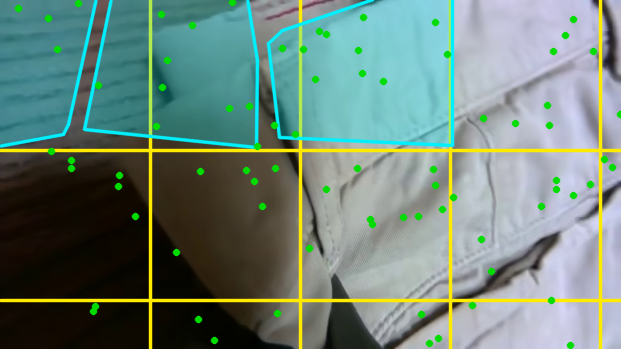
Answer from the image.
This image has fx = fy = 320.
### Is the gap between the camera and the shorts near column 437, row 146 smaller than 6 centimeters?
No

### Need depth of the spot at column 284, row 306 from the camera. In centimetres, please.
6.8 centimeters

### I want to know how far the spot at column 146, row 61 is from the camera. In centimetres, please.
9.0 centimeters

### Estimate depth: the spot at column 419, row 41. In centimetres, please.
10.6 centimeters

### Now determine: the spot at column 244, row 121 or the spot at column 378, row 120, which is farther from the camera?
The spot at column 378, row 120

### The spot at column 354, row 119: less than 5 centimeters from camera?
No

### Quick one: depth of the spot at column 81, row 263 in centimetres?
8.0 centimeters

